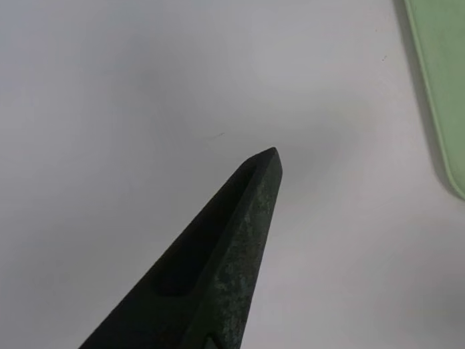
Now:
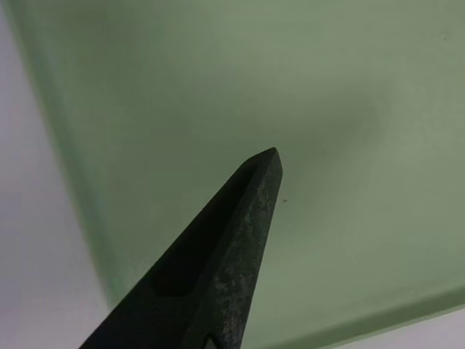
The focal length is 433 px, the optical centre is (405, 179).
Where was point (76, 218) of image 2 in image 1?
[403, 70]
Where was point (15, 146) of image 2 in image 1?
[363, 13]
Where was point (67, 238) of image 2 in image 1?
[395, 86]
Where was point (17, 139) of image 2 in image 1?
[365, 8]
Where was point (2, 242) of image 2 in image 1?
[349, 87]
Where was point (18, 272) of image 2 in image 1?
[358, 111]
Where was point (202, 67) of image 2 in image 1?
out of view
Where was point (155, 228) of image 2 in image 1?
[462, 80]
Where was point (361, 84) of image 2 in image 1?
out of view
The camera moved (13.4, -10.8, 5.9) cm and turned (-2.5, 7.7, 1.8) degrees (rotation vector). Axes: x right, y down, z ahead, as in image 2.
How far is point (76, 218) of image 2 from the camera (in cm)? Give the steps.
Same point in image 1: (403, 70)
Lens distortion: too large to triangulate
Depth: about 23.0 cm
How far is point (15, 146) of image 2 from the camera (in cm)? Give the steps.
Same point in image 1: (363, 13)
Lens distortion: too large to triangulate
Depth: about 22.5 cm
